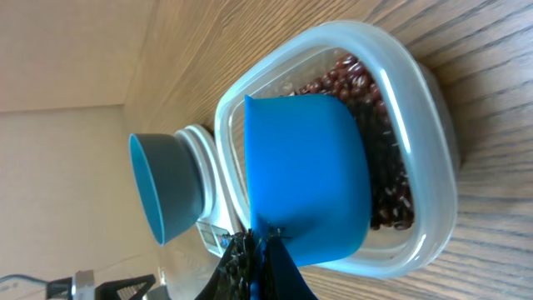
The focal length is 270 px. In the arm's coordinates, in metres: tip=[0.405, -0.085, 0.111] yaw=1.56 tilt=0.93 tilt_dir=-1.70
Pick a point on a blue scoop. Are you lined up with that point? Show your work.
Blue scoop: at (287, 205)
Going straight down, the gripper lands at: (301, 229)
Gap right in the picture ≈ -0.006 m
Gap up in the picture ≈ 0.009 m
Picture right, in the arm's axes = (cos(yaw), sin(yaw)) = (cos(1.56), sin(1.56)) = (0.011, 1.000)
Picture up, in the arm's axes = (-sin(yaw), cos(yaw)) = (-1.000, 0.011)
Move = gap right · picture right + gap up · picture up = -0.006 · (0.011, 1.000) + 0.009 · (-1.000, 0.011) = (-0.009, -0.006) m
New position = tip + move = (0.405, -0.085) + (-0.009, -0.006) = (0.396, -0.091) m
Length of the move = √((-0.009)² + (-0.006)²) = 0.011 m
Lined up (within 0.02 m)? 0.011 < 0.02, so yes
